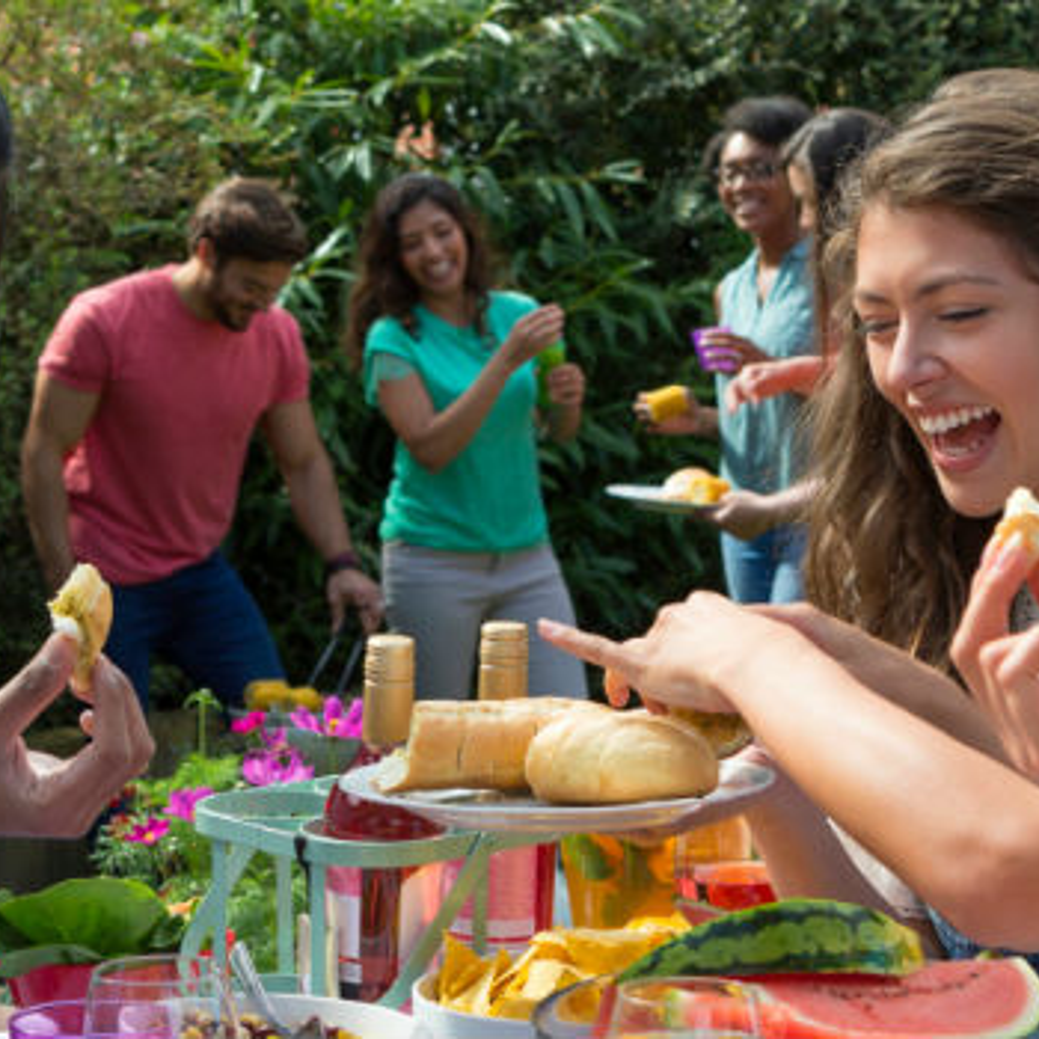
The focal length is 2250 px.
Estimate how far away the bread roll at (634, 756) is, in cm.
218.6
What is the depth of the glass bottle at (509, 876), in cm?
257.4
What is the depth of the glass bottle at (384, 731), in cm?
243.4
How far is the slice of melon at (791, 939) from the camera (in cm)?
183.2
